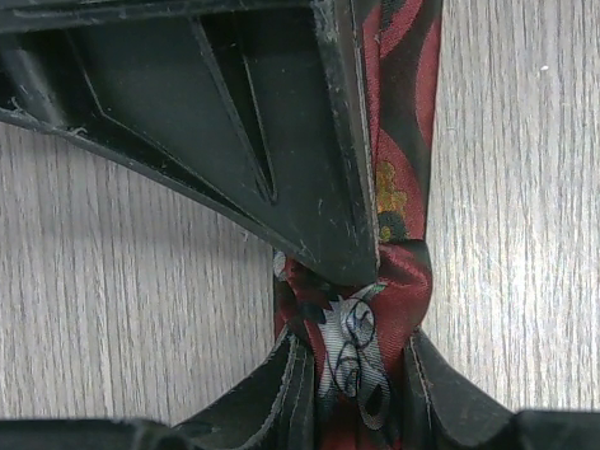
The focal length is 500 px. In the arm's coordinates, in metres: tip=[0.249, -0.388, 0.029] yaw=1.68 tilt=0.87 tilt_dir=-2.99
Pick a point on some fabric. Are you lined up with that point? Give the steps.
Fabric: at (357, 328)
Going straight down, the gripper lands at: (359, 335)
Offset right in the image ~ 0.001 m
Offset up in the image ~ 0.005 m
Image right, in the arm's axes = (cos(yaw), sin(yaw)) = (cos(1.68), sin(1.68)) = (-0.109, 0.994)
Image up, in the arm's axes = (-sin(yaw), cos(yaw)) = (-0.994, -0.109)
Move = offset right * image right + offset up * image up = 0.001 * (-0.109, 0.994) + 0.005 * (-0.994, -0.109) = (-0.005, 0.000) m
New position = tip + move = (0.249, -0.388) + (-0.005, 0.000) = (0.244, -0.388) m
Distance to move = sqrt((-0.005)**2 + 0.000**2) = 0.005 m
Lined up (within 0.02 m)? 0.005 < 0.02, so yes
